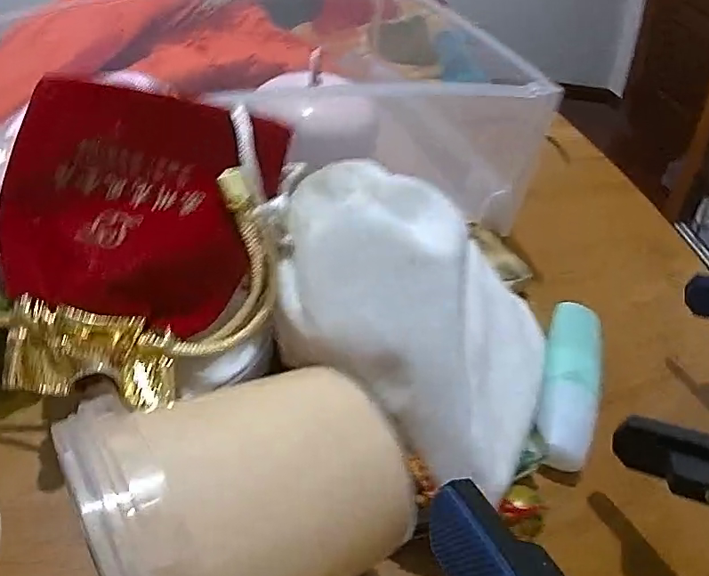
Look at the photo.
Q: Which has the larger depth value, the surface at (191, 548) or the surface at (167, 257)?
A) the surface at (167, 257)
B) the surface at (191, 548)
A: A)
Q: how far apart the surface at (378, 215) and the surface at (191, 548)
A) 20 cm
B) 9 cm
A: B)
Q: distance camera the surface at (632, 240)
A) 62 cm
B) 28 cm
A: B)
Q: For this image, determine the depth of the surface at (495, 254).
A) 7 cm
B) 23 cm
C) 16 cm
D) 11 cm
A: B)
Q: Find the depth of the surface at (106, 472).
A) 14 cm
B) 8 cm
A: B)
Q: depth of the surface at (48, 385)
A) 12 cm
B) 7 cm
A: A)
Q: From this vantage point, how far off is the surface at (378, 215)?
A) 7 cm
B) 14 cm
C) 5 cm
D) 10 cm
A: B)
